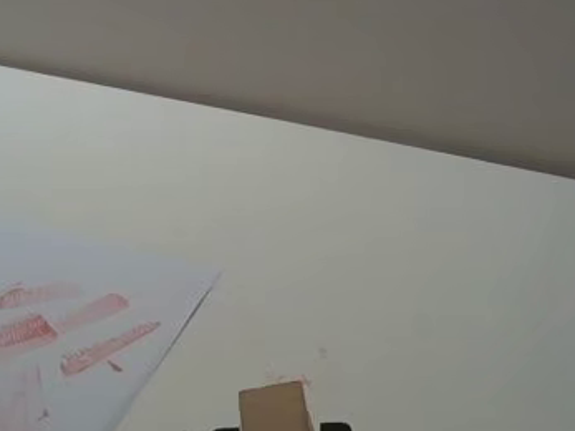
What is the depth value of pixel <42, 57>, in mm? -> ~451 millimeters.
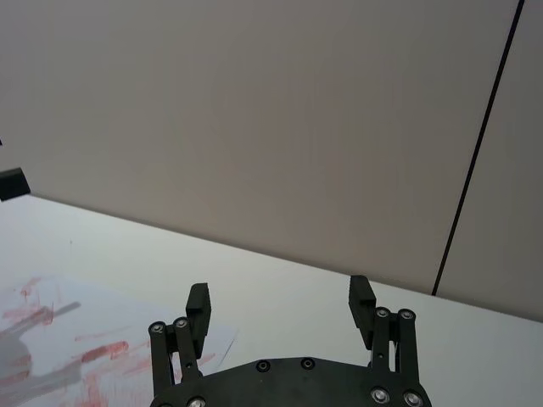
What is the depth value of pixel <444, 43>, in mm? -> ~305 millimeters.
